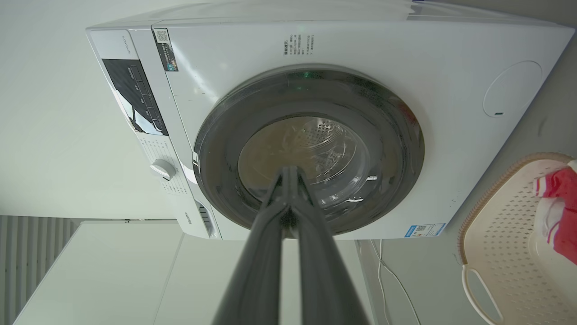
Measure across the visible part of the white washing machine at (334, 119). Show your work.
Real size ~ 81.0 cm
Endpoints: (128, 121), (519, 118)
Size in the image = sqrt((519 - 128)**2 + (121 - 118)**2) = 391 px
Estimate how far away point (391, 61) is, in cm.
36.4
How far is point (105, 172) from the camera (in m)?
1.269
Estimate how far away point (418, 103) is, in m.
0.414
